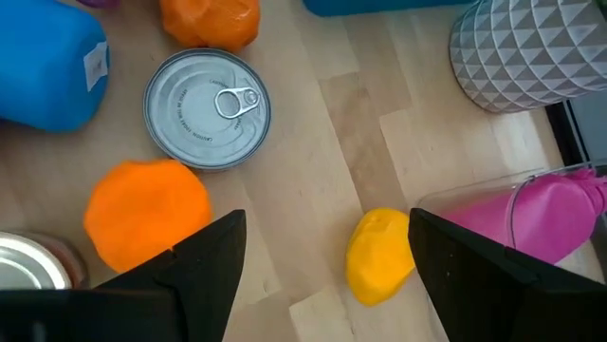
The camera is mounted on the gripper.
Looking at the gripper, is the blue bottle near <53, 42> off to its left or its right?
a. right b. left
b
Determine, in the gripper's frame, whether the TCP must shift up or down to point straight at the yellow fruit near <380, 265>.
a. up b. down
b
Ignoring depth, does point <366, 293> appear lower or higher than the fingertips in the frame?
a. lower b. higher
a
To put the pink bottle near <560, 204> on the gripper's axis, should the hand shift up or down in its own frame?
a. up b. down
b
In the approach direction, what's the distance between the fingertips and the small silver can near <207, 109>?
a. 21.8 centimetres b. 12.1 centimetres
b
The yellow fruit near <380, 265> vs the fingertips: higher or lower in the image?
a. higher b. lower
b
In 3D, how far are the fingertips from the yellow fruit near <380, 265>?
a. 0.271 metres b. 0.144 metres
b
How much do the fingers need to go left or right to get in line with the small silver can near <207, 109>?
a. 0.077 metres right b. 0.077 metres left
b
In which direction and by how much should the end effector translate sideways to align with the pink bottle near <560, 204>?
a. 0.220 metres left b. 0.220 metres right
b
